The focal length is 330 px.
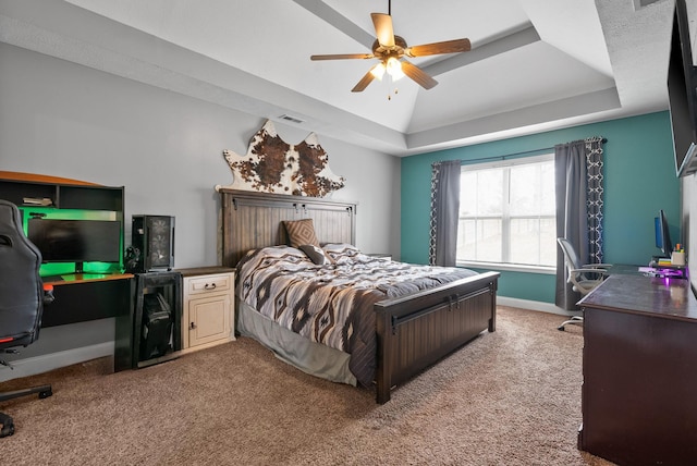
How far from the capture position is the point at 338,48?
143 inches

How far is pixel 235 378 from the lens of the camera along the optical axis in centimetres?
254

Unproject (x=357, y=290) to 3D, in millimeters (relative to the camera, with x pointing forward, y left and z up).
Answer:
(2416, -68, -419)

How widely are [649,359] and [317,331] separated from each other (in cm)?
189

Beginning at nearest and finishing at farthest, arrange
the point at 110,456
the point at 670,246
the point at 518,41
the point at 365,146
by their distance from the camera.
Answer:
1. the point at 110,456
2. the point at 670,246
3. the point at 518,41
4. the point at 365,146

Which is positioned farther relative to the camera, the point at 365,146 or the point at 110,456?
the point at 365,146

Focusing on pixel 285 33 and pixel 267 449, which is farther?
pixel 285 33

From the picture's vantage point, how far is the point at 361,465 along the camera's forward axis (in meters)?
1.60

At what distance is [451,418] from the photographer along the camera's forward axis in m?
2.01

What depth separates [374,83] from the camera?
4250mm

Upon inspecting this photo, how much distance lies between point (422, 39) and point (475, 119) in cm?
153

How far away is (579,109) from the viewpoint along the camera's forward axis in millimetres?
3869

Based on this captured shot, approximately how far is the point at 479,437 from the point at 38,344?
131 inches

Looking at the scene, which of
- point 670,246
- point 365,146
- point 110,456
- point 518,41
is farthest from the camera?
point 365,146

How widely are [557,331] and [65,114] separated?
17.2 feet

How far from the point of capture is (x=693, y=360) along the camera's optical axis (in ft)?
4.73

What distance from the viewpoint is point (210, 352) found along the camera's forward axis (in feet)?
10.1

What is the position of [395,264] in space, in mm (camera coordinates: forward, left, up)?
(4039, -581, -381)

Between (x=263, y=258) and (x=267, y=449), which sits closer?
(x=267, y=449)

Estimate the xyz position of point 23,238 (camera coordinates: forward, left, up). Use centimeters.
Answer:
(188, 185, -3)

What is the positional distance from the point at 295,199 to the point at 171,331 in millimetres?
2117

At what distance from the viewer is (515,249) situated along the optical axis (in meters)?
4.96

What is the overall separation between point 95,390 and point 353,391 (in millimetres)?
1828
